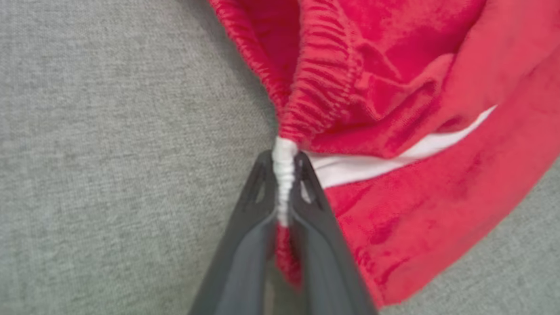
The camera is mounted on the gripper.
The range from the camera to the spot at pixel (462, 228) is 12 cm.
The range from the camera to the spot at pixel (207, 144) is 11 cm.
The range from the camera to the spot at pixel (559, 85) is 15 cm.
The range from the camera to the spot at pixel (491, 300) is 12 cm.
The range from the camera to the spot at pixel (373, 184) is 12 cm.
